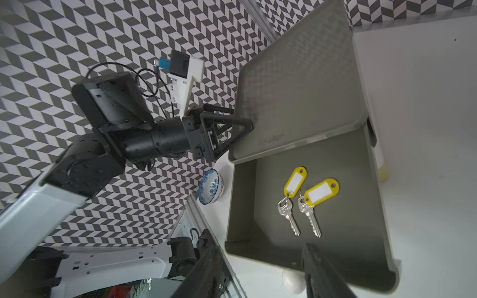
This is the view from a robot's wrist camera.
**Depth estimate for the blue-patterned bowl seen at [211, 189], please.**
About 602 millimetres

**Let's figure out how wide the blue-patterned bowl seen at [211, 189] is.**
About 125 millimetres

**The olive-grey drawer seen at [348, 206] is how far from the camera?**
About 192 millimetres

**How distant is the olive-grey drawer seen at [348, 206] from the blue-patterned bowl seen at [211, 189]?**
About 477 millimetres

